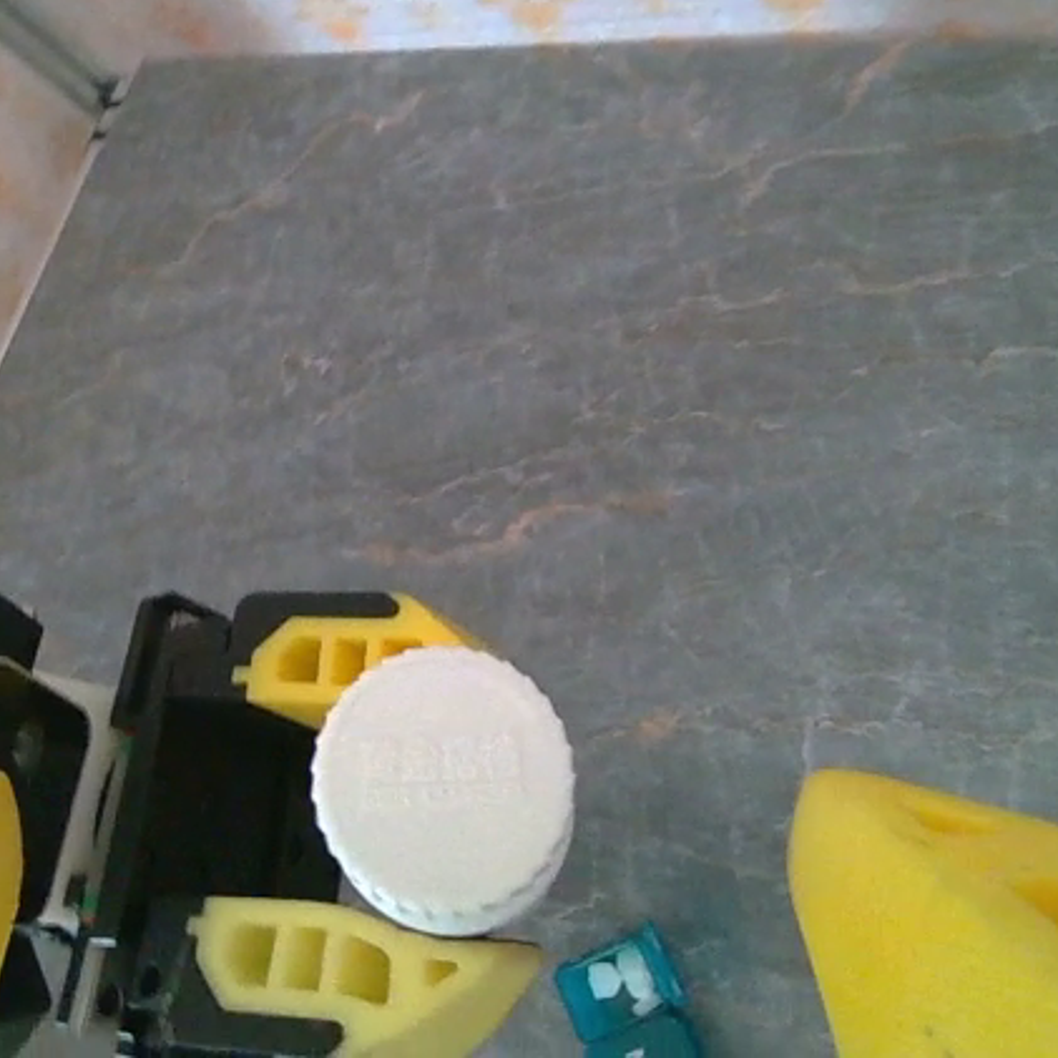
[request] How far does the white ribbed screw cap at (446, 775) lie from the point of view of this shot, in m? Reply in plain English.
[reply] Seen from the camera, the white ribbed screw cap at (446, 775) lies at a depth of 0.151 m.
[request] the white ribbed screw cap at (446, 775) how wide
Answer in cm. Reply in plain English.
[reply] For the white ribbed screw cap at (446, 775), the width is 4.0 cm.
